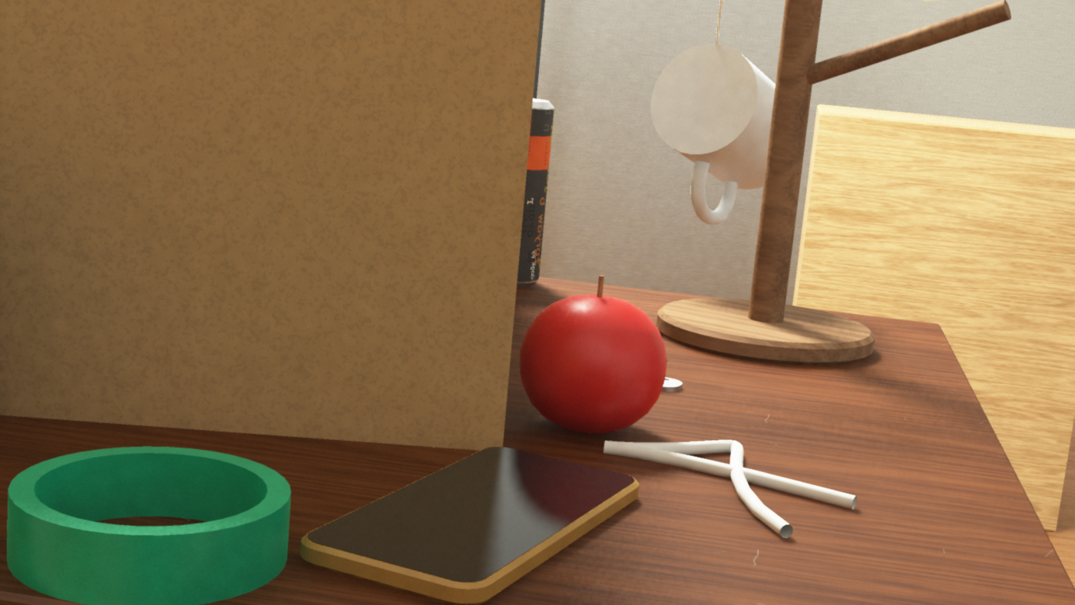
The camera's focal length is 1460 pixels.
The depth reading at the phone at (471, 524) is 52.8 cm.
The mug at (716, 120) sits 99.1 cm from the camera.
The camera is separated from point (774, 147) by 91.3 cm.
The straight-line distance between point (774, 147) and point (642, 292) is 20.3 cm.
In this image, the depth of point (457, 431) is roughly 64.6 cm.
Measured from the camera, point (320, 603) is 46.8 cm away.
